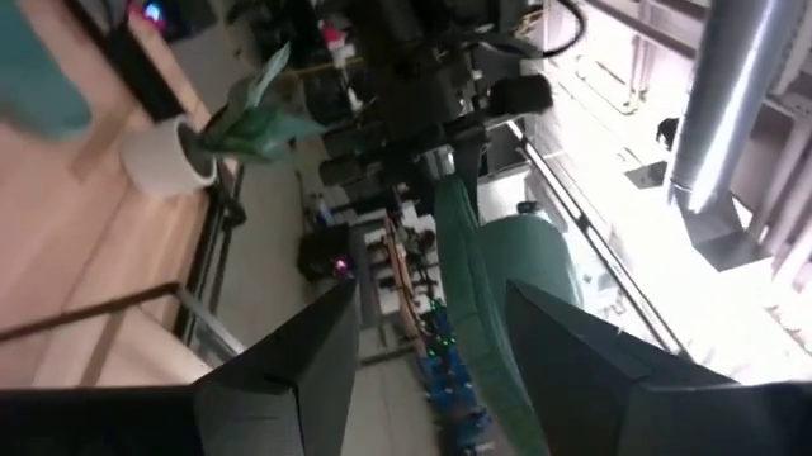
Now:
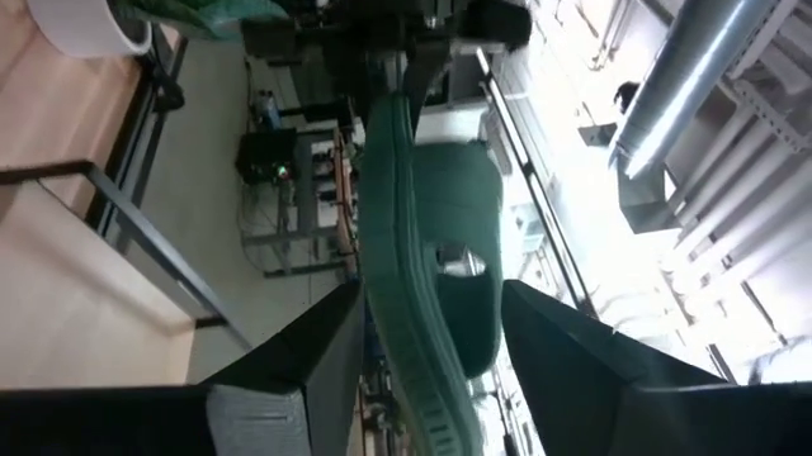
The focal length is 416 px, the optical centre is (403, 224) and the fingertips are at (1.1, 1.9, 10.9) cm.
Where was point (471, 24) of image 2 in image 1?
[497, 105]
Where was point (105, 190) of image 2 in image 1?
[189, 304]
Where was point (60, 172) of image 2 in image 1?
[153, 295]
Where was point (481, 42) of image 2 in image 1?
[510, 116]
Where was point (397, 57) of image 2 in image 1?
[438, 148]
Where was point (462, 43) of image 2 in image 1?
[493, 122]
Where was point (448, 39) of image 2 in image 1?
[481, 123]
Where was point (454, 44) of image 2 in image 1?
[487, 126]
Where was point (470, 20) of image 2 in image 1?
[495, 102]
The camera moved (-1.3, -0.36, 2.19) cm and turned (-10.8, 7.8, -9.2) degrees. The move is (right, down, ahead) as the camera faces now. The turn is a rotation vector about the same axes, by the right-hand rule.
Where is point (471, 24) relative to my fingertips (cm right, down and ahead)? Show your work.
Same point in image 1: (497, 105)
Lens distortion: small
Corrected for the turn = (497, 105) rotated by (10.8, -7.8, 9.2) degrees = (469, 32)
Shift in y = 32 - 24 = 8 px, too small to triangulate
Depth ≈ 27.5 cm
Right of the camera = (x - centre x) · depth / focal length = (471 - 403) · 27.5 / 416 = 4.5 cm
Down from the camera = (y - centre y) · depth / focal length = (24 - 224) · 27.5 / 416 = -13.2 cm
From the fingertips = (right, down, depth) - fingertips = (4.5, -13.2, 27.5) - (1.1, 1.9, 10.9) = (3.4, -15.1, 16.6) cm
Is that point where the fingertips would close? no
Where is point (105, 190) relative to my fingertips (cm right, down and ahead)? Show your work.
Same point in image 1: (189, 304)
Lens distortion: small
Corrected for the turn = (189, 304) rotated by (10.8, -7.8, 9.2) degrees = (110, 186)
Shift in x = 110 - 105 = 5 px, too small to triangulate
Depth ≈ 22.2 cm
Right of the camera ≈ -16.1 cm
Down from the camera ≈ -1.8 cm
From the fingertips = (right, down, depth) - fingertips = (-16.1, -1.8, 22.2) - (1.1, 1.9, 10.9) = (-17.2, -3.7, 11.3) cm
Is that point where the fingertips would close? no
